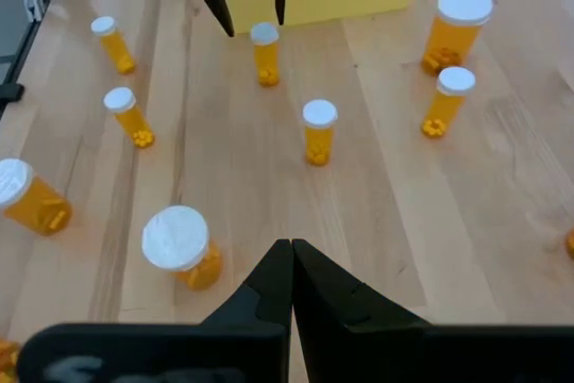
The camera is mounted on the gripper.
- In a list sorted by decreasing x-coordinate, would an object exactly at the image centre come before or after the white cap at pixel (4, 180)?
- Before.
- Gripper yanks the small amber medicine bottle at pixel (180, 248) sideways, camera view: which way does it go, right or left?
- Right.
- An instruction says 'move ___ from the small amber medicine bottle at pixel (180, 248) to reach the white cap at pixel (4, 180)' in the camera's view. Which word would make it wrong, right or left?
- Right.
